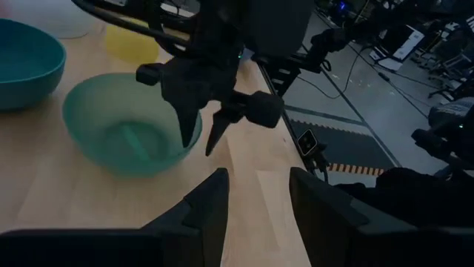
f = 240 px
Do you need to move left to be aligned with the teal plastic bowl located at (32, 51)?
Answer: Yes.
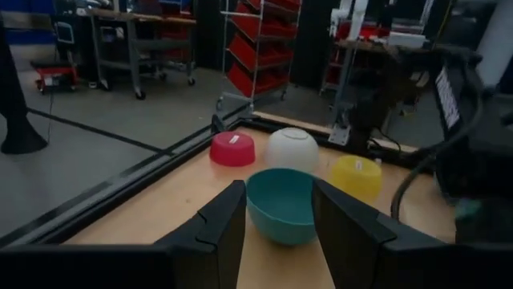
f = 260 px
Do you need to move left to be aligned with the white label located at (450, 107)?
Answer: No.
